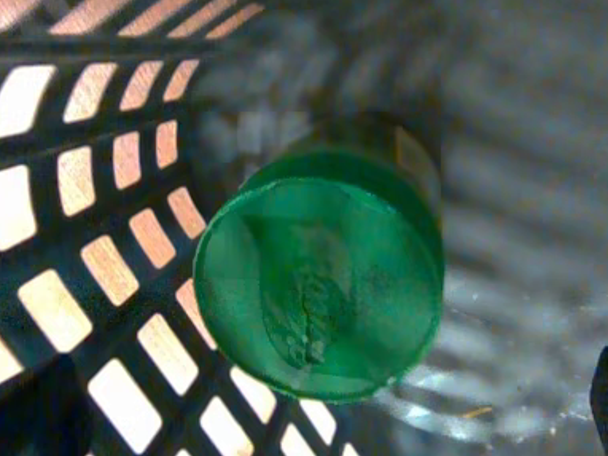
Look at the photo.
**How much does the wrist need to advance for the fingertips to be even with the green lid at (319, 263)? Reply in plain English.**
The approach-axis offset between the TCP and the green lid at (319, 263) is 4 cm.

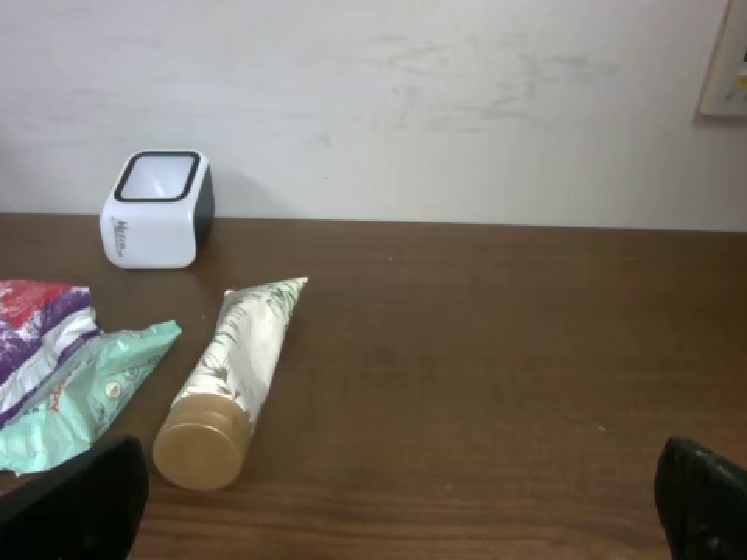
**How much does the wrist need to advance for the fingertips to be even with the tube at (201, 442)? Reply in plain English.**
The approach-axis offset between the TCP and the tube at (201, 442) is 14 cm.

